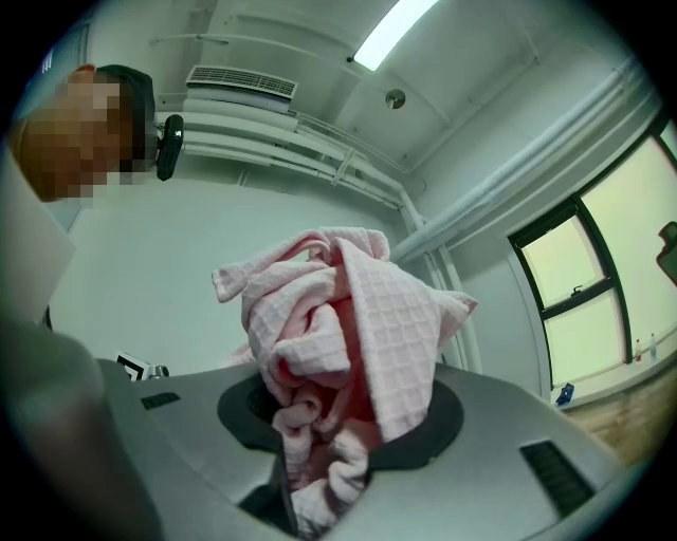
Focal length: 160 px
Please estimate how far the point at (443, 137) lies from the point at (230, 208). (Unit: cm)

254.6 cm

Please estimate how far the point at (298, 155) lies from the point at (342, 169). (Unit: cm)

43.6 cm

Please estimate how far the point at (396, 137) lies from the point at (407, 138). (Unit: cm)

16.5 cm

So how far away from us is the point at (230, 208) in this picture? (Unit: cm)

117.8 cm

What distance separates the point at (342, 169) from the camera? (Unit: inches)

56.2 in

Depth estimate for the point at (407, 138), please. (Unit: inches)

65.4 in

